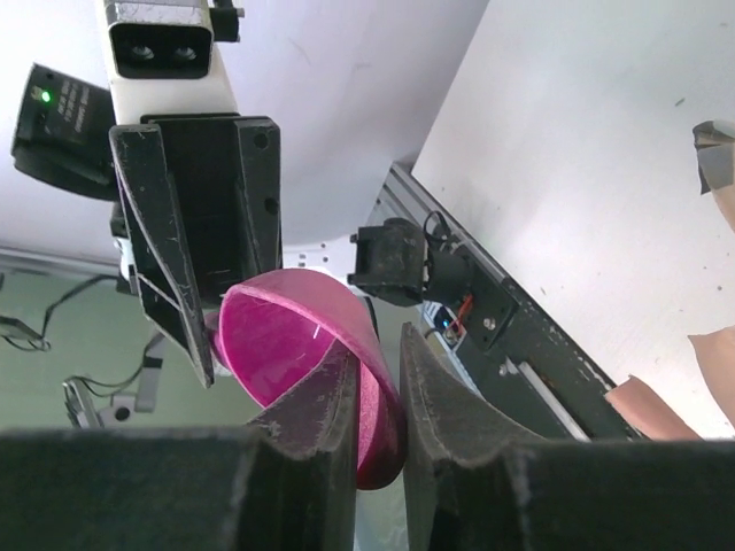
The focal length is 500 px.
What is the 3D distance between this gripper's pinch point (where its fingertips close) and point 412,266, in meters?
0.387

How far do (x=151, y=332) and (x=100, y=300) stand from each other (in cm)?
9.5

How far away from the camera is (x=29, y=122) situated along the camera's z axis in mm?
291

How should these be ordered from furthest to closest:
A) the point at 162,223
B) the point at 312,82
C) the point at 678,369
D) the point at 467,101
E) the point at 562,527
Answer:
the point at 312,82 > the point at 467,101 > the point at 678,369 > the point at 162,223 > the point at 562,527

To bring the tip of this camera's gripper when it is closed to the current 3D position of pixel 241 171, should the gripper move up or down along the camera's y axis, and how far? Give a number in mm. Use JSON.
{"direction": "up", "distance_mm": 69}

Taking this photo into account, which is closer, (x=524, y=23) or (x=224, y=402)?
(x=524, y=23)

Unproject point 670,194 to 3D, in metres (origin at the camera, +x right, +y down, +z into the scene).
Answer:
(0.250, -0.067, 0.396)

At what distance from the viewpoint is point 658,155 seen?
0.413 meters

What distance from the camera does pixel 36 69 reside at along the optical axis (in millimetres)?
289

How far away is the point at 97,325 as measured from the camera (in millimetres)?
834

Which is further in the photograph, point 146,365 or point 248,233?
point 146,365

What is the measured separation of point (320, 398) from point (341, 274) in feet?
1.530

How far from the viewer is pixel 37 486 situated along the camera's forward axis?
0.106 feet

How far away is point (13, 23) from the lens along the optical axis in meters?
0.608

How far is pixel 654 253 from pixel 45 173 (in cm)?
44.8

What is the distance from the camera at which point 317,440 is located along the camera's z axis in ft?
0.226

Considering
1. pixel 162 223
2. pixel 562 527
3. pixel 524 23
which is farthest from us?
pixel 524 23

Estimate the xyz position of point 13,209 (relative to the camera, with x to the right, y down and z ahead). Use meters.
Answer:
(-0.509, -0.095, 0.729)

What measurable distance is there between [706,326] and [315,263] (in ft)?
1.230

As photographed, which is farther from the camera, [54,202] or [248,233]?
[54,202]

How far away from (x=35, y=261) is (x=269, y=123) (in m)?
0.674

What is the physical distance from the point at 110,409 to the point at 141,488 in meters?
0.916

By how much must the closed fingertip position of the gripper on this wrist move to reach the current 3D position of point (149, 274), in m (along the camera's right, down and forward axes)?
(-0.117, -0.017, 0.110)

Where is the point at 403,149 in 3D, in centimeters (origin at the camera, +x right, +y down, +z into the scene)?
(6.2, -21.4, 84.0)

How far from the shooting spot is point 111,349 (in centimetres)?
84.0

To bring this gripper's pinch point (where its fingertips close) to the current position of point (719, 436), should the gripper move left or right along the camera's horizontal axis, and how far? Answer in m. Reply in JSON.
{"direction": "right", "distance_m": 0.242}

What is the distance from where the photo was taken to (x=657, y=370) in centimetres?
38.1
